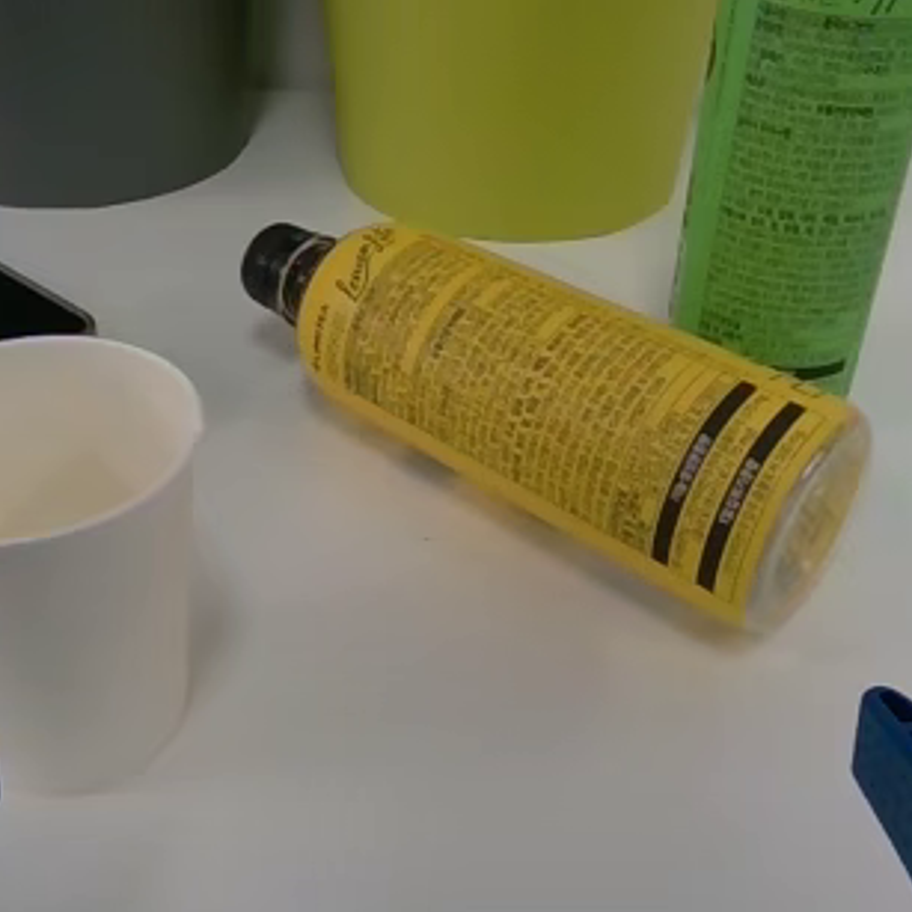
the yellow bottle at (565, 411) distance to camera	30.0 cm
range the yellow bottle at (565, 411) to the green-labelled bottle at (824, 96)	11.3 cm
gripper opening for the yellow bottle at (565, 411)	6.2 cm
